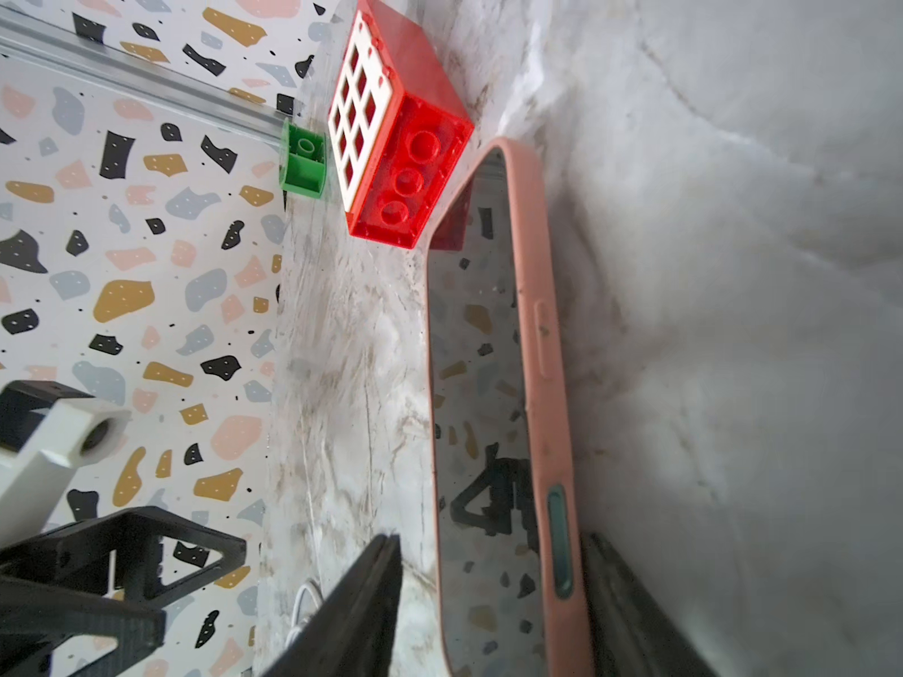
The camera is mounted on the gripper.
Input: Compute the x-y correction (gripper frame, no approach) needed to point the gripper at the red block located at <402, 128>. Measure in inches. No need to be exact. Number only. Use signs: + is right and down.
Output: (-1, -4)
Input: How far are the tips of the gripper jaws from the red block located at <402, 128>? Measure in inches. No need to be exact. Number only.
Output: 5
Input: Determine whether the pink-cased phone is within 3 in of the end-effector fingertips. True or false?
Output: True.
